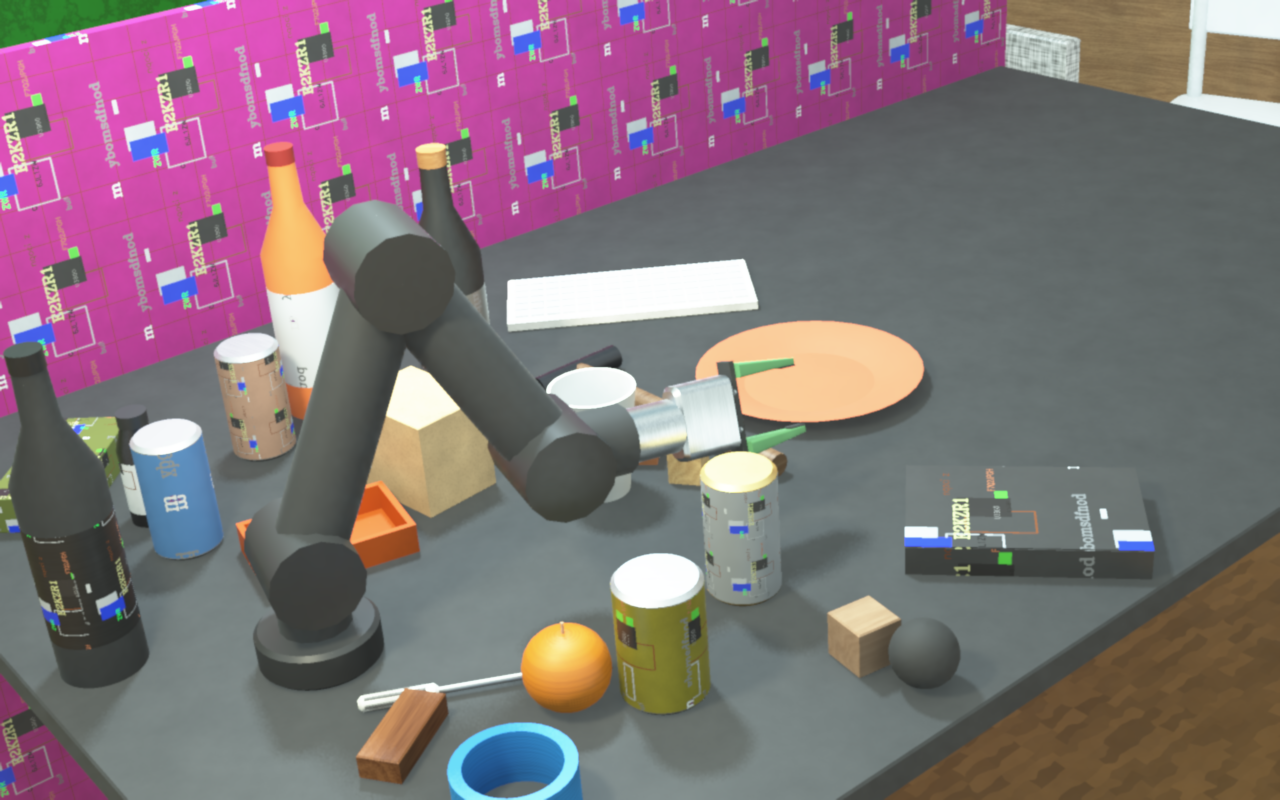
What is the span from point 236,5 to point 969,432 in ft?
3.155

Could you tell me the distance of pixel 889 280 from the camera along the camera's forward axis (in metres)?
2.077

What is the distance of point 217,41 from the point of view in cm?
193.4

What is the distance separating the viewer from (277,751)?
52.53 inches

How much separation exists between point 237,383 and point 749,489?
0.600 m

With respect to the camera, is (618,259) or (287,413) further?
(618,259)

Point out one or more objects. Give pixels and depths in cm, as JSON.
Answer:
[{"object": "bottle", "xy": [71, 536], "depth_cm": 136.3}, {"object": "can", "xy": [661, 633], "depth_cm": 130.0}]

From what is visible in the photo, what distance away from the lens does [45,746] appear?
2.080m

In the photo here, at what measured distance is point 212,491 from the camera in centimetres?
160.2

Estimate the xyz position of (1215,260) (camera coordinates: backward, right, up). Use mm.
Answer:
(-2061, 705, 171)

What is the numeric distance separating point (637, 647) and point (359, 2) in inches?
41.10

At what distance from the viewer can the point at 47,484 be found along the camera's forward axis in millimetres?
1343

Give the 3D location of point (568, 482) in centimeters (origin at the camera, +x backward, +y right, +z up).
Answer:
(-138.4, -5.9, -6.8)

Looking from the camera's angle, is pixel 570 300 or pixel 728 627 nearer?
pixel 728 627

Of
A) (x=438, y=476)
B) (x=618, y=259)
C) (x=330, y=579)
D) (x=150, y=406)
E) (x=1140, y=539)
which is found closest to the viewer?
(x=330, y=579)

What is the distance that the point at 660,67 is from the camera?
2.370 metres

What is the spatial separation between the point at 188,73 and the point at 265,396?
1.423ft

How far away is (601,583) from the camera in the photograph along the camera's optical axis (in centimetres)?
151.7
